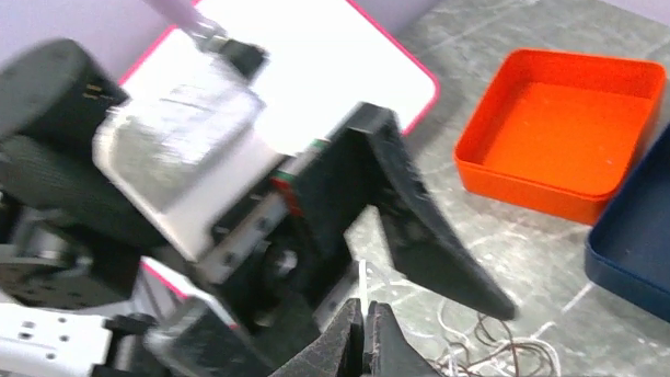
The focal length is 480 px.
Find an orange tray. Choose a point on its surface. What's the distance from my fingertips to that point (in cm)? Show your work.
Where the fingertips would meet: pixel (369, 313), depth ≈ 14.9 cm
Orange tray: pixel (562, 124), depth ≈ 58.0 cm
Forward = object depth - fingertip depth = 58.0 - 14.9 = 43.1 cm
Right of the fingertips ≈ 21.8 cm
Down from the fingertips ≈ -17.6 cm
Straight-line distance = √(forward² + right² + down²) = √(43.1² + 21.8² + (-17.6)²) = 51.4 cm
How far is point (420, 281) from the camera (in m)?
0.264
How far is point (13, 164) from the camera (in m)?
0.185
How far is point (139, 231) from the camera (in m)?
0.217
